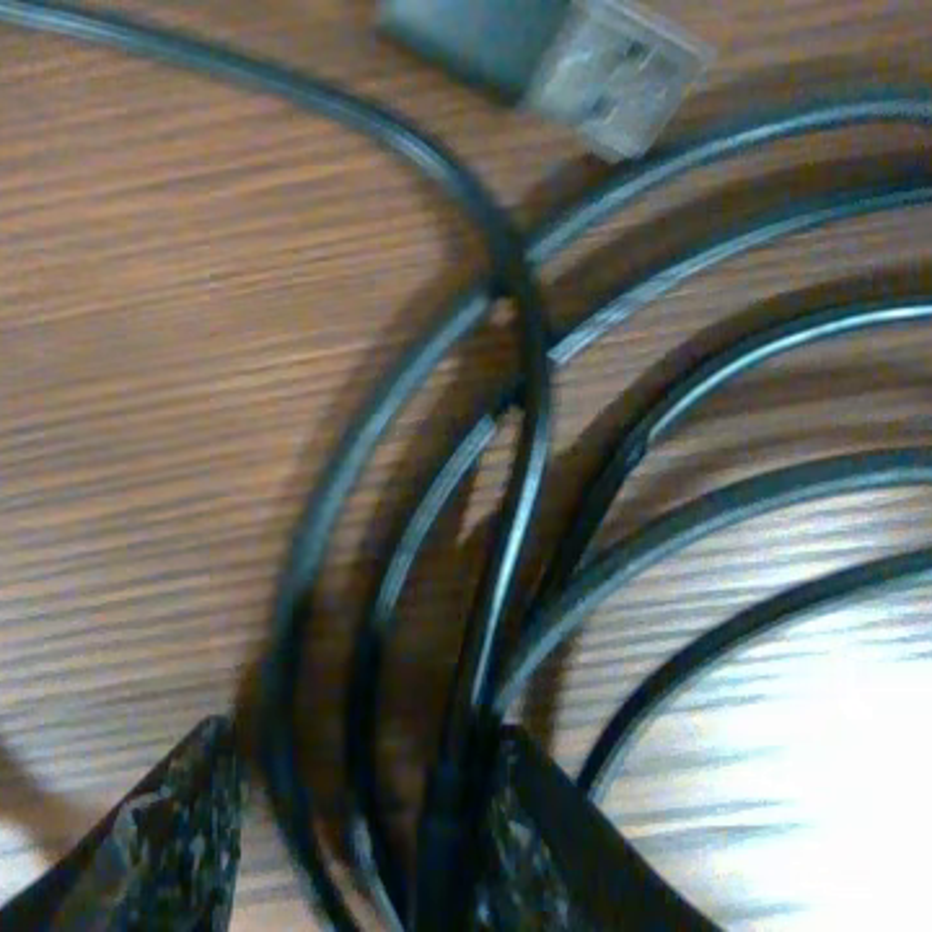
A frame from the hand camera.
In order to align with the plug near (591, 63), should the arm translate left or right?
Right
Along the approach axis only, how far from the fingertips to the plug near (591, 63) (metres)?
About 0.028 metres
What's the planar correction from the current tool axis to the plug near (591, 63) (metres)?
0.024 metres to the right, 0.072 metres up
